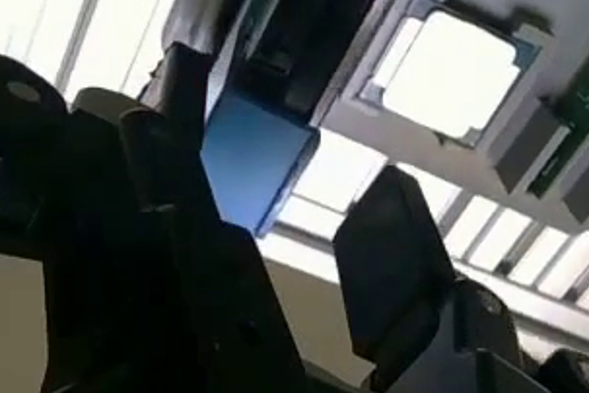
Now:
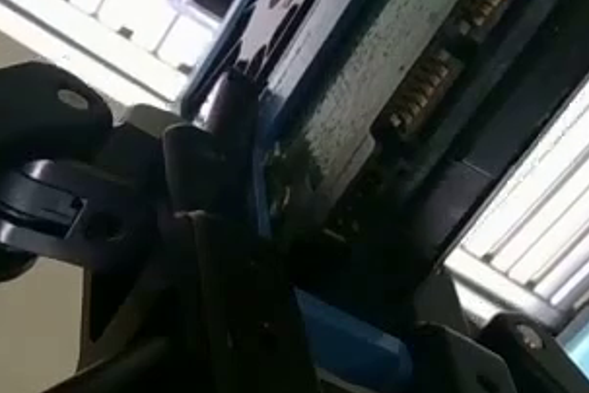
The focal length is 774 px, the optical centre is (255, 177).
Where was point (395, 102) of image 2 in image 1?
moved
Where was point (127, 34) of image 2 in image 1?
hidden
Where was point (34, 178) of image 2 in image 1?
moved
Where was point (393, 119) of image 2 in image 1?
moved
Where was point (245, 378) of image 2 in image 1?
on the gripper
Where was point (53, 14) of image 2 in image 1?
out of view
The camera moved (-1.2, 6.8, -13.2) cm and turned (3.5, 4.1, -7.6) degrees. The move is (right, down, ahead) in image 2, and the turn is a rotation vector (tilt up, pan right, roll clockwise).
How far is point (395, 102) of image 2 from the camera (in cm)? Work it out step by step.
Match in image 1: it moved, so can't triangulate
Depth by eye ≈ 10.9 cm
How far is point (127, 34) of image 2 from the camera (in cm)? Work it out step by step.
Match in image 1: hidden, so can't triangulate
Depth by eye ≈ 44.8 cm
